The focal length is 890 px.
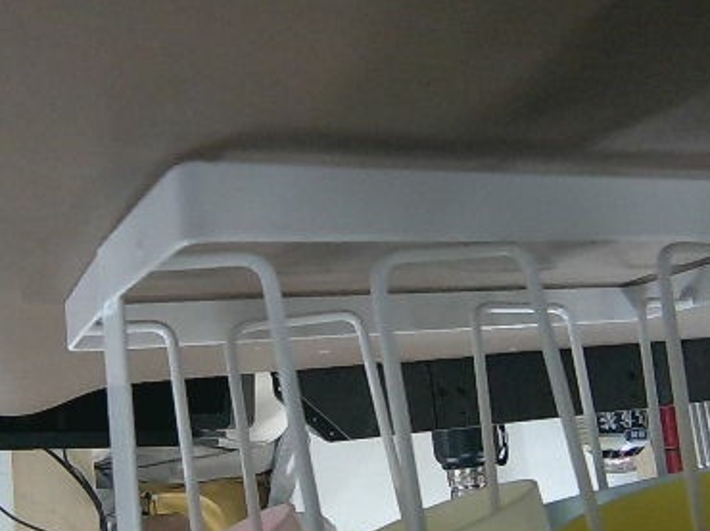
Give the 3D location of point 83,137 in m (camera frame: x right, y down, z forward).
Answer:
(-0.042, -0.020, 0.138)

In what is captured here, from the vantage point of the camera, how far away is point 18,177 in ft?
0.496

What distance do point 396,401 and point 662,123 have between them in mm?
75

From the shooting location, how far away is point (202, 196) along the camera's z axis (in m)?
0.150

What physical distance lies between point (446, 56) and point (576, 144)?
56 millimetres

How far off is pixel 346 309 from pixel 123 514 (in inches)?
5.22

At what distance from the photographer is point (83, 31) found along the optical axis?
10.6 centimetres

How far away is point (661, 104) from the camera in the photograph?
6.19 inches

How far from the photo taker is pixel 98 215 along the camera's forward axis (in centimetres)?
17.8

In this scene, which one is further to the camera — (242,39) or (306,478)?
(306,478)

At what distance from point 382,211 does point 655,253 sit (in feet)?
0.532

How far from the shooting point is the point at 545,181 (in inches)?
7.20

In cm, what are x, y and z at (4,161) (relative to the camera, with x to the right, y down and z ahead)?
(-5.7, -1.7, 14.3)

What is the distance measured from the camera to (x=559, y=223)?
183 mm

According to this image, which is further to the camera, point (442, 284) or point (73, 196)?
point (442, 284)

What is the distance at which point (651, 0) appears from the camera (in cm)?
11.8

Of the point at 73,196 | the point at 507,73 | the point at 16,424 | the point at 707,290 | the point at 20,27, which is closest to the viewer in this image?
the point at 20,27

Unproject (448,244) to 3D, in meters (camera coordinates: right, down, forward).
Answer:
(0.021, -0.005, 0.200)

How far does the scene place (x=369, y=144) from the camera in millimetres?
158

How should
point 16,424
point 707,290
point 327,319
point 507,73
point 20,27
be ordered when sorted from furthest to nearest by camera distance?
point 16,424, point 707,290, point 327,319, point 507,73, point 20,27

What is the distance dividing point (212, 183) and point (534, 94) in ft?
0.179

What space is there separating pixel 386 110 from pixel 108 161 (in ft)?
0.155
